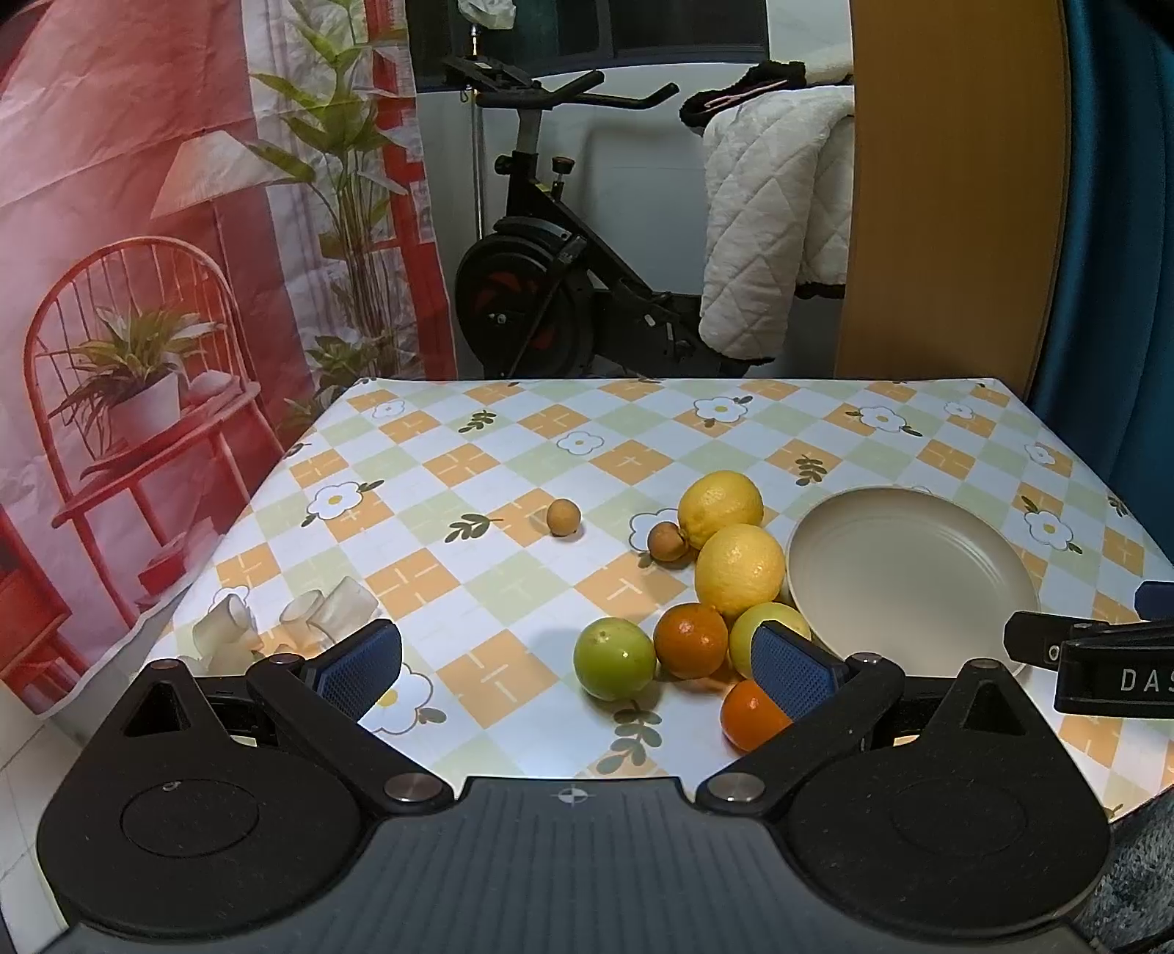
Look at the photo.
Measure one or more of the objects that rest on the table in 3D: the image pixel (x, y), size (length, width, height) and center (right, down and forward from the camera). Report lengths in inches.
- green apple: [614, 660], [1.7, 1.2, 1.8], [0.6, 4.1, 11.3] in
- orange fruit: [690, 640], [1.5, 1.2, 1.5], [2.4, 3.9, 11.7] in
- yellow lemon: [740, 567], [2.1, 1.7, 2.0], [3.7, 2.6, 12.9] in

